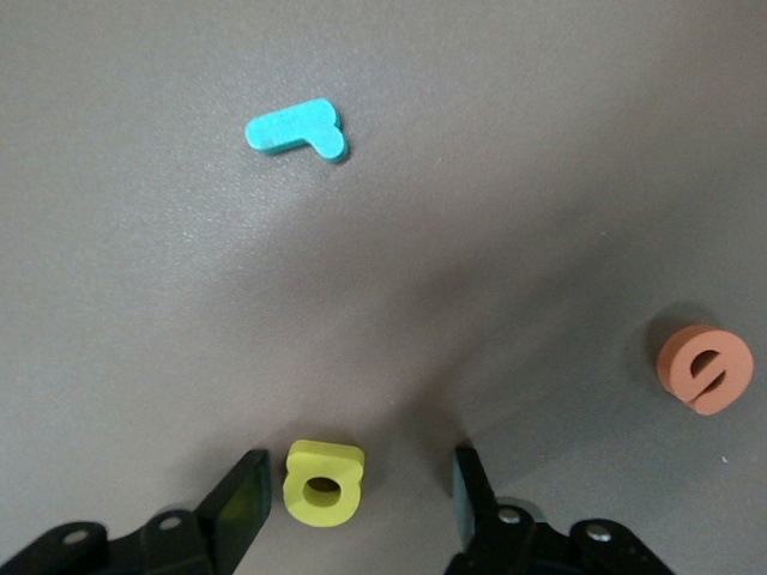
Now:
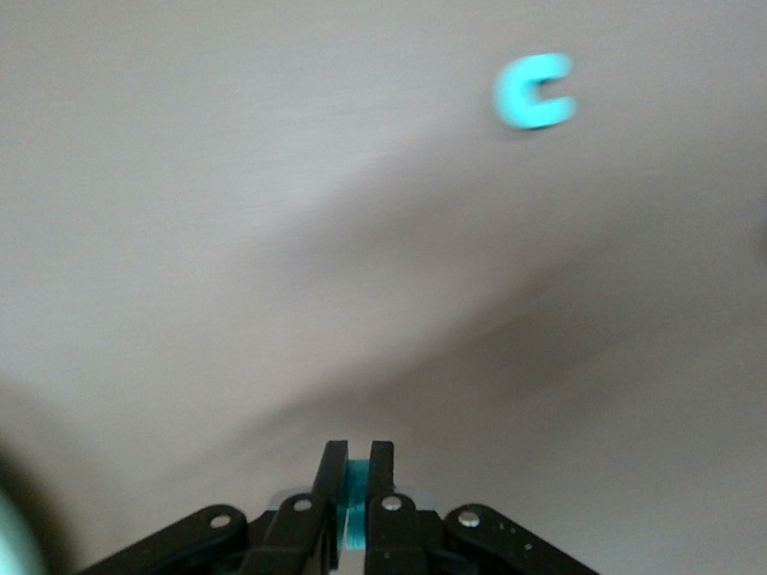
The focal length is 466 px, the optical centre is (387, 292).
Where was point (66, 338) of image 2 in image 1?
out of view
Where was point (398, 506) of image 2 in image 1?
on the gripper
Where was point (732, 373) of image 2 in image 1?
[457, 33]
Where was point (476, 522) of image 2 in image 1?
on the gripper
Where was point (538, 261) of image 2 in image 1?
out of view
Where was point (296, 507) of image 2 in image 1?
on the gripper
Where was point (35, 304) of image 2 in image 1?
out of view
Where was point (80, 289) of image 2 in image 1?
out of view
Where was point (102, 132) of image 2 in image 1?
out of view
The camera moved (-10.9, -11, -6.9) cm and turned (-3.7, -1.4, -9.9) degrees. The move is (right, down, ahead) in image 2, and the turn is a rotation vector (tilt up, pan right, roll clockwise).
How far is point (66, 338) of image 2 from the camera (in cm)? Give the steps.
Same point in image 1: out of view, so can't triangulate
Estimated depth: about 19.9 cm
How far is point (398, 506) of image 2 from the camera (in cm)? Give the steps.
Same point in image 1: it moves with the camera, so can't triangulate
Estimated depth: about 11.7 cm
